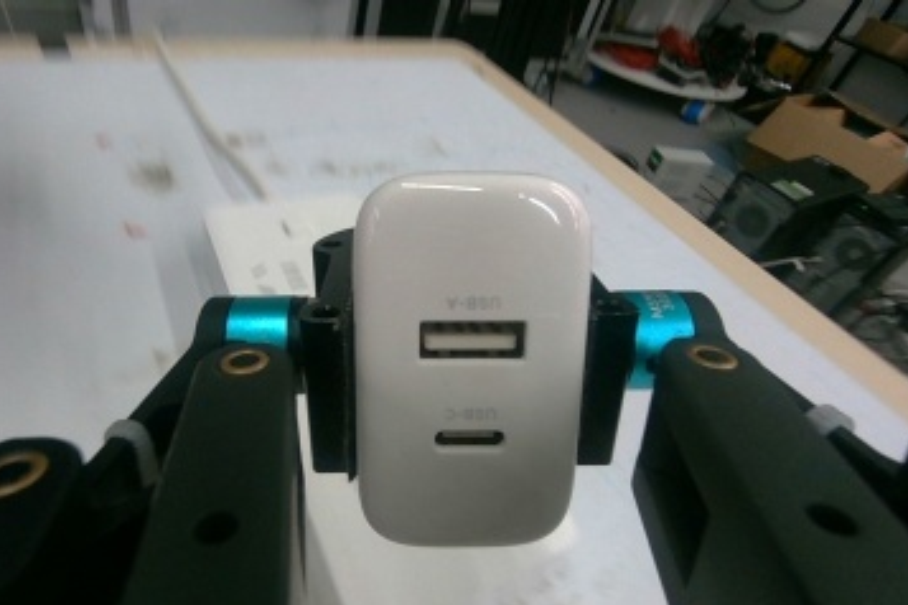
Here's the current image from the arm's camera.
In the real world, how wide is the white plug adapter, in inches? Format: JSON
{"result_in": 1.3}
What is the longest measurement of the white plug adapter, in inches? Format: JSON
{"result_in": 2.2}
